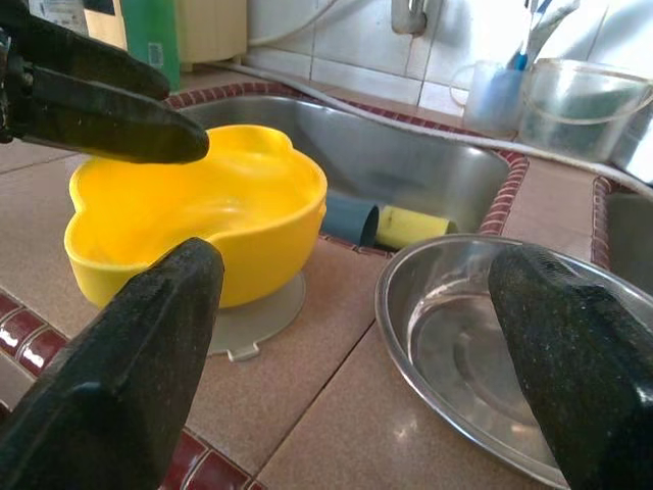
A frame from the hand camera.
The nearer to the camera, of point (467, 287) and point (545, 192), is point (467, 287).
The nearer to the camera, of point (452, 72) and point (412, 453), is point (412, 453).
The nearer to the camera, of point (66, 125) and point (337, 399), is point (66, 125).
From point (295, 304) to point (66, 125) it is 4.9 inches.
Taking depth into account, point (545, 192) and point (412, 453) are 12.3 inches apart.
